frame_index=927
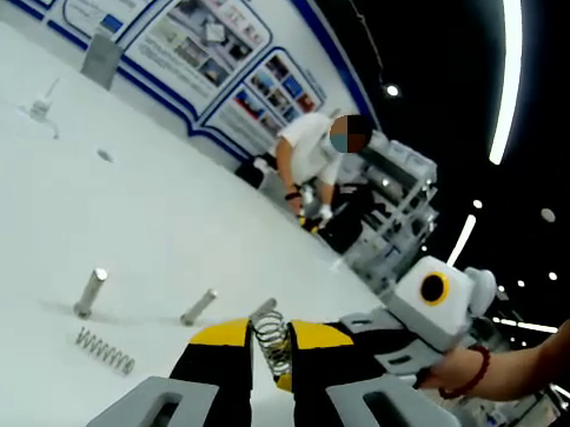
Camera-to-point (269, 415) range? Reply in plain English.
Roughly 21.1 centimetres.
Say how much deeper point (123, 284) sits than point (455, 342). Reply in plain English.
7.1 centimetres behind.
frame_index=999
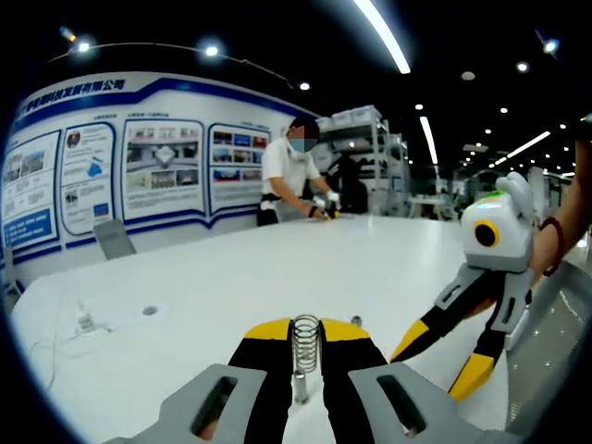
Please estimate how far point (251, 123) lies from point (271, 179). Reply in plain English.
155.7 centimetres
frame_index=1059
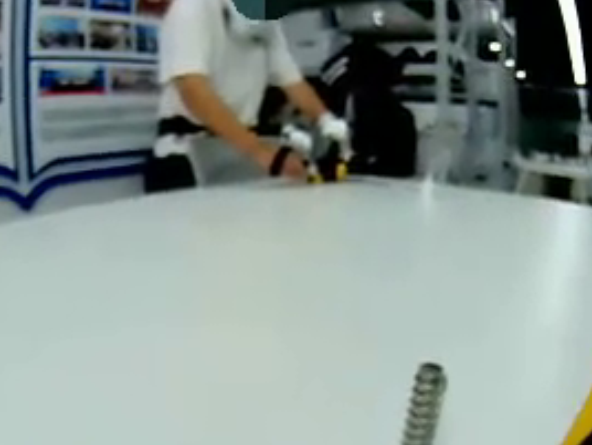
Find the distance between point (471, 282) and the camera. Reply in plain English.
Its depth is about 50.2 centimetres.
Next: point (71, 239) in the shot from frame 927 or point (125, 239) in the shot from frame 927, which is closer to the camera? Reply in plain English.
Point (71, 239) in the shot from frame 927 is closer.
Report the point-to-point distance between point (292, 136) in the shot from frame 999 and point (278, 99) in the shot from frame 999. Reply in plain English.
About 187.4 centimetres, straight-line.
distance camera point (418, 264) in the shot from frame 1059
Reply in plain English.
Estimated at 56.5 centimetres.
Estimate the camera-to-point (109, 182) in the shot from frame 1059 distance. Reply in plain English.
Approximately 231.4 centimetres.
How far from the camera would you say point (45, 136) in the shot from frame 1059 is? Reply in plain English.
About 197.6 centimetres from the camera.
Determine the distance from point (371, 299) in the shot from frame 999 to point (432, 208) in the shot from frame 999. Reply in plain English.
It's about 553.9 centimetres.
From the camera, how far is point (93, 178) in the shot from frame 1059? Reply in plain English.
223.1 centimetres from the camera.
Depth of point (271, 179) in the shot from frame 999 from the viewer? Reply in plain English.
133.5 centimetres or so.
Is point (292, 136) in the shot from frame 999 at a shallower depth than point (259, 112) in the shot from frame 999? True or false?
True.
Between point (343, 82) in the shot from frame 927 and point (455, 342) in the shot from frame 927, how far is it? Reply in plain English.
Roughly 313.7 centimetres in a straight line.
